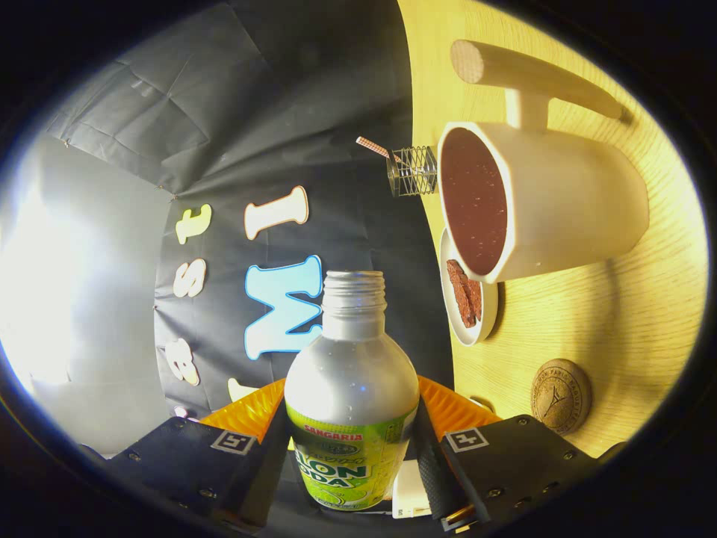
> For the log: distance between the spot at pixel (347,235) and the spot at pixel (264,224)?
1. 0.31 m
2. 0.21 m
1
> For the log: distance between the spot at pixel (157,215) and the spot at pixel (383,438)?
1. 4.36 m
2. 1.41 m
3. 2.48 m
2
> For the log: distance between the spot at pixel (277,435) and the spot at pixel (218,267)?
1. 0.86 m
2. 1.59 m
1
> What is the depth value of the spot at pixel (157,215)?
1. 0.38 m
2. 0.92 m
3. 0.59 m
2
> For my depth test, please say which of the spot at pixel (438,115) and the spot at pixel (264,224) is the farther object.
1. the spot at pixel (438,115)
2. the spot at pixel (264,224)
2
> Checking: how far is the spot at pixel (347,235) from my camera right now?
1. 0.38 m
2. 0.20 m
3. 0.72 m
4. 0.11 m
3
> Between the spot at pixel (218,267) and the spot at pixel (383,438), which is nearer the lens?
1. the spot at pixel (218,267)
2. the spot at pixel (383,438)
2
